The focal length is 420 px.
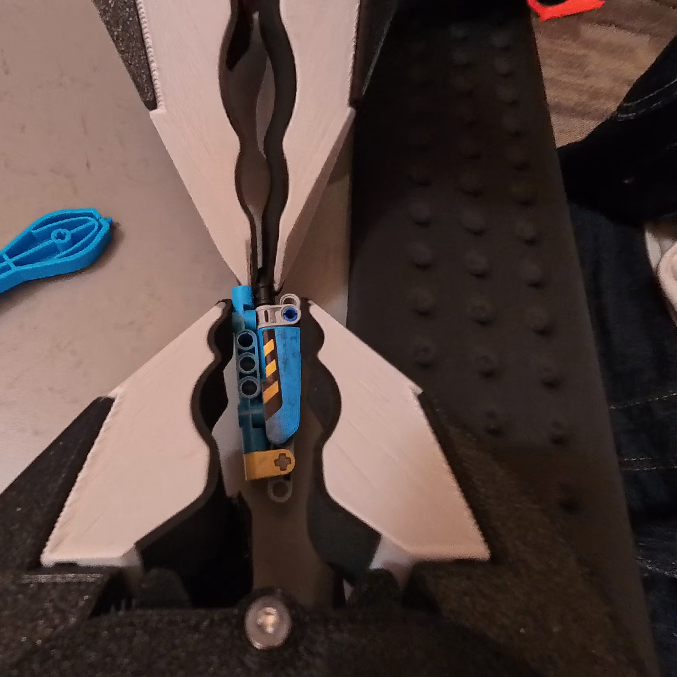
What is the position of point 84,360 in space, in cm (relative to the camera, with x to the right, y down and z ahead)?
(-9.9, 0.9, 14.9)

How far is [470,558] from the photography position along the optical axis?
6.6 cm

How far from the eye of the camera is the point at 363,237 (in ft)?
0.611

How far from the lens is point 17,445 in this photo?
0.431 feet

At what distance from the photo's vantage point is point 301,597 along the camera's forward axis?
0.451ft

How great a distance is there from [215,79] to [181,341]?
7.4 centimetres

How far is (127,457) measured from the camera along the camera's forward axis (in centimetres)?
7.3

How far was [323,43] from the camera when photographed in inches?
4.84

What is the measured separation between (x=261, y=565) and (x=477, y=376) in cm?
10.2

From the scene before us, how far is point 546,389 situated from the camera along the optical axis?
0.169m

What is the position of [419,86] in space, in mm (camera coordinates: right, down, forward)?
(37, -125, 224)

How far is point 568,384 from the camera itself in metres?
0.172

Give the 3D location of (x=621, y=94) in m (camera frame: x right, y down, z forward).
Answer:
(0.854, -0.755, 1.497)

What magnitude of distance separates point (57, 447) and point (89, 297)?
106mm

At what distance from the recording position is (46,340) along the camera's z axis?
0.148 meters
